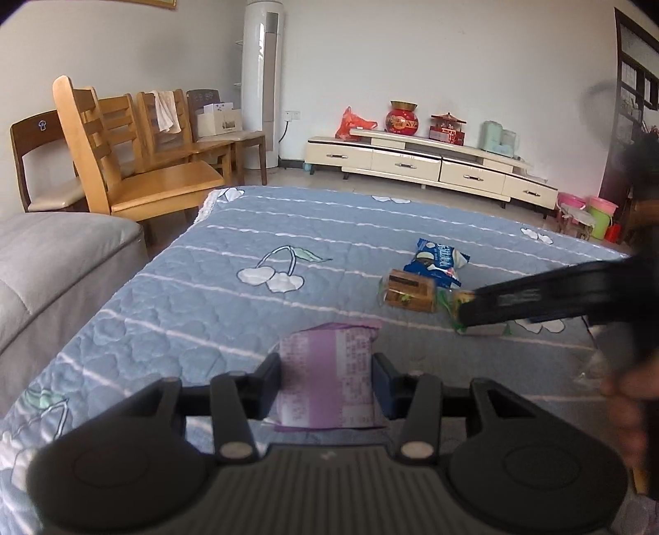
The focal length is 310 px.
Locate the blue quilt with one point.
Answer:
(185, 296)

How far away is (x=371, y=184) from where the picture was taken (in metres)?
2.631

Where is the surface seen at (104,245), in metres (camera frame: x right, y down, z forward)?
(-0.469, -0.090, 0.533)

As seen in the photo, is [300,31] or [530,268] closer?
[530,268]

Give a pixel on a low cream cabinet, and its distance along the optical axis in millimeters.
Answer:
(412, 161), 2433 millimeters

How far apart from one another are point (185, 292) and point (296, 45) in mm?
3003

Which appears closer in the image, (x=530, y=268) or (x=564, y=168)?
(x=530, y=268)

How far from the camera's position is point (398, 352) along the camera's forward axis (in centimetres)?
23.7

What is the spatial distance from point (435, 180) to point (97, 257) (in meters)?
2.558

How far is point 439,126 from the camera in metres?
2.306

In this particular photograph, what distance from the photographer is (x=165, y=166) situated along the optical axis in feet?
4.556

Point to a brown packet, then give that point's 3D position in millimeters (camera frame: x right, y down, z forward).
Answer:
(410, 290), at (76, 2, 280)

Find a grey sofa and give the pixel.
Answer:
[49,264]

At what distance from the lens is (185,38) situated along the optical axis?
5.220 ft

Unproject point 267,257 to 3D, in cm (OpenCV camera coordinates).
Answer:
(-6.9, -3.6, 36.0)

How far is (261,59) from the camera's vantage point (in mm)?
2128

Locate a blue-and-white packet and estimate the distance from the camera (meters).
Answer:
(438, 259), 0.313 meters

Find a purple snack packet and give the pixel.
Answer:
(329, 342)

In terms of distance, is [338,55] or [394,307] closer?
[394,307]

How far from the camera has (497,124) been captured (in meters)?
2.156

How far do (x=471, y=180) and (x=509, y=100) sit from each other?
0.907 meters

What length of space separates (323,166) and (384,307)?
281.2 centimetres

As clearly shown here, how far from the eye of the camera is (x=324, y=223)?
44.3cm
